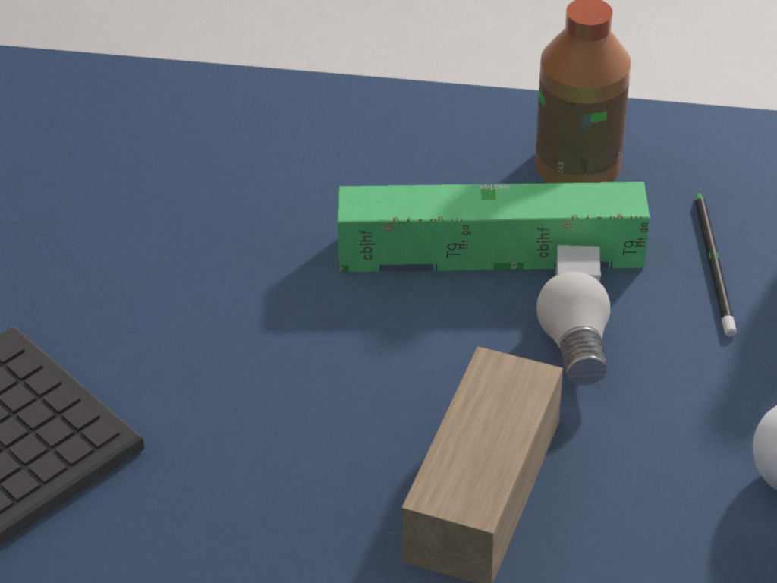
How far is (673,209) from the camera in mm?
1238

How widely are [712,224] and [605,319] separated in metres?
0.142

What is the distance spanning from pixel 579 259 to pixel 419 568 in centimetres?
24.6

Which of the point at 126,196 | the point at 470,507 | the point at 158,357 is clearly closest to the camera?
the point at 470,507

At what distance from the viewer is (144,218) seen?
1240mm

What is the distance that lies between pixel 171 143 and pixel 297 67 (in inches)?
42.94

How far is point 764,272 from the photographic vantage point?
119.3cm

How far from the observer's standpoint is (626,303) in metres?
1.175

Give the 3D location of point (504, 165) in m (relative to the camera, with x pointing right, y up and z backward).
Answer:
(0.081, 0.087, -1.274)

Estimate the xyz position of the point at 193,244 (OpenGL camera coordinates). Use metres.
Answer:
(-0.129, 0.031, -1.220)

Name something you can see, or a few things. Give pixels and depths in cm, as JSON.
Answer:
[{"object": "block", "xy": [482, 466], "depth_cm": 101.7}, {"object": "box", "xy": [489, 225], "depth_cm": 117.1}]

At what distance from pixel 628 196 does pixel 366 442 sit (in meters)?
0.242

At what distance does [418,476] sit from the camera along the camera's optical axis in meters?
1.012

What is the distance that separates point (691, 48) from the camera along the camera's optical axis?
2.387 metres

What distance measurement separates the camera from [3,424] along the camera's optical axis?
1085mm

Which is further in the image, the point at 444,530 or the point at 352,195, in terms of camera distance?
the point at 352,195

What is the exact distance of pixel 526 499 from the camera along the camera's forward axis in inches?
41.62

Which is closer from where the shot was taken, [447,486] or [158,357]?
[447,486]
